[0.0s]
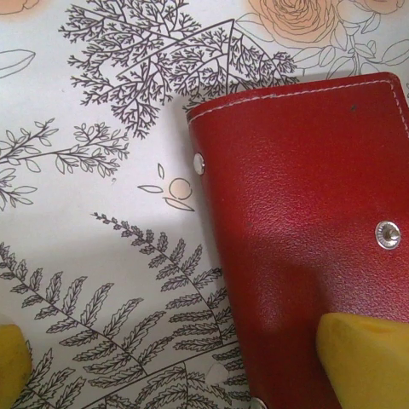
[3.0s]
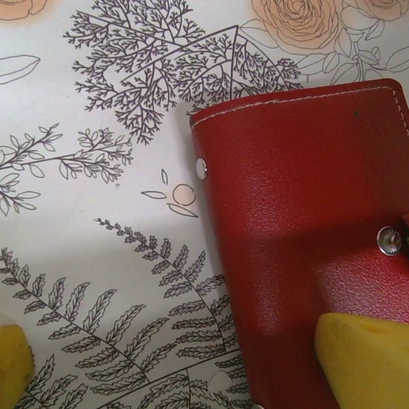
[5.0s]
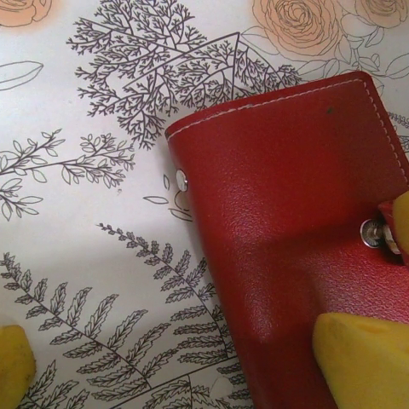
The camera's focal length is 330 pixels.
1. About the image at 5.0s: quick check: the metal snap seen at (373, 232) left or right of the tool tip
right
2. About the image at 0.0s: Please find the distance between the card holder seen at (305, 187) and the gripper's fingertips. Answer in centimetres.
5.5
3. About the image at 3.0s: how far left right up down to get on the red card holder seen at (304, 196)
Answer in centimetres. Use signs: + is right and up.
(3.7, 3.2)
